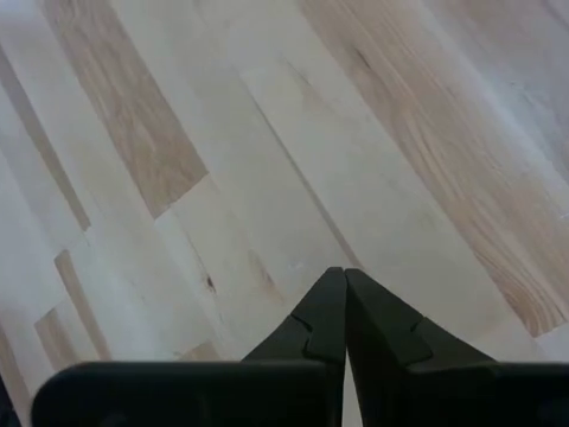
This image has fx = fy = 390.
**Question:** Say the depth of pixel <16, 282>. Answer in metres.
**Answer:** Pixel <16, 282> sits about 0.281 m away.

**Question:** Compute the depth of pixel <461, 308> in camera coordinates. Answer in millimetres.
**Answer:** 159 mm or so.

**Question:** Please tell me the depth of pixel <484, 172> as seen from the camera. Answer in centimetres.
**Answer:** 15.5 cm from the camera.

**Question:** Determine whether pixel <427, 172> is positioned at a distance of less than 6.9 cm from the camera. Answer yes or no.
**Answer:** No.

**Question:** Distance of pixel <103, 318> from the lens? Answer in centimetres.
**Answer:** 24.6 cm, roughly.

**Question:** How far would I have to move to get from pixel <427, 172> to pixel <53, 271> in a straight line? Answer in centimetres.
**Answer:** Close to 24.5 cm.

